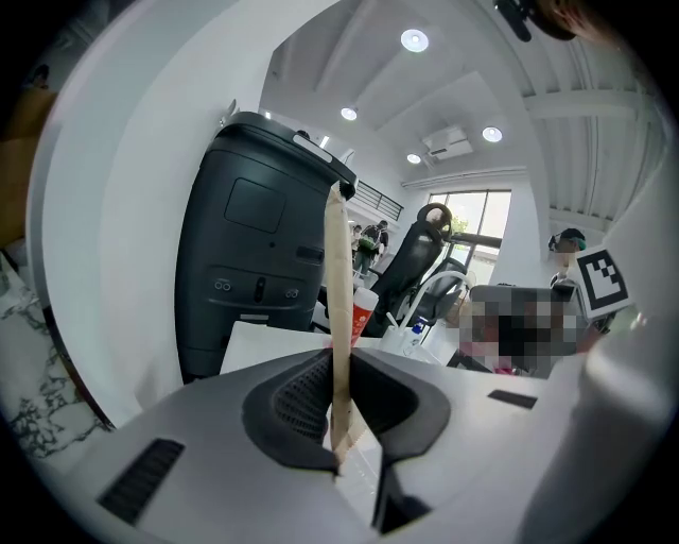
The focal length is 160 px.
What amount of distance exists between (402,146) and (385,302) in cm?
585.9

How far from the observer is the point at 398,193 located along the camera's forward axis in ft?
18.151

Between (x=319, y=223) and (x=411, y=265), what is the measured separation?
48.6 centimetres

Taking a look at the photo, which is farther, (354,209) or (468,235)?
(354,209)

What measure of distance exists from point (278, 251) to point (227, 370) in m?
0.351

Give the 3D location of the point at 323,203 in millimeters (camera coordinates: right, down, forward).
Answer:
(-54, -240, 519)

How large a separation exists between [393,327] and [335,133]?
229.56 inches

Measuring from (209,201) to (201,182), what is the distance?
0.064 metres

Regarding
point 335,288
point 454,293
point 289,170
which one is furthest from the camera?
point 454,293

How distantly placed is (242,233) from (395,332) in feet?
1.732

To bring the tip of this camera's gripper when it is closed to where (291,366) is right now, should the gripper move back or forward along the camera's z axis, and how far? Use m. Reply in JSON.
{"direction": "back", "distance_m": 0.034}

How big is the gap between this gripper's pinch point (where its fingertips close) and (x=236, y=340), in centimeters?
32.2

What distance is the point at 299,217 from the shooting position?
0.486 meters

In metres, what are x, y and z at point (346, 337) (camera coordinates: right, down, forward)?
(0.005, 0.040, 0.097)

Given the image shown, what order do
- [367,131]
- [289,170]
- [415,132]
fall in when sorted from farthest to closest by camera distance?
1. [367,131]
2. [415,132]
3. [289,170]

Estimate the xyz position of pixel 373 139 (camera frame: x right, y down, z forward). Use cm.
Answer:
(115.0, -442.0, 433.5)

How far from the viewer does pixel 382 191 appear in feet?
17.395

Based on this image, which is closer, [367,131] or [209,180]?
[209,180]

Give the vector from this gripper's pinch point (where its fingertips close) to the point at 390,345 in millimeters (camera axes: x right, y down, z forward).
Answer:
(151, 167, 347)

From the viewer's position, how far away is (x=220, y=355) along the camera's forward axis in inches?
18.05

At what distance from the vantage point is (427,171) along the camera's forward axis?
4704mm

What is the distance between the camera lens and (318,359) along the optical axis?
8.6 centimetres

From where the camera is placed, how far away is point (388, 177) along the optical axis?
515.3 cm

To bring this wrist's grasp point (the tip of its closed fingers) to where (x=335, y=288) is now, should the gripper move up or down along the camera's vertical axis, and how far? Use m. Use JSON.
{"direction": "up", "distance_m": 0.044}

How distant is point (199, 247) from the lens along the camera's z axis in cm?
35.7

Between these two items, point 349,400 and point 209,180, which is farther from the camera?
point 209,180

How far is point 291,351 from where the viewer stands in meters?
0.362
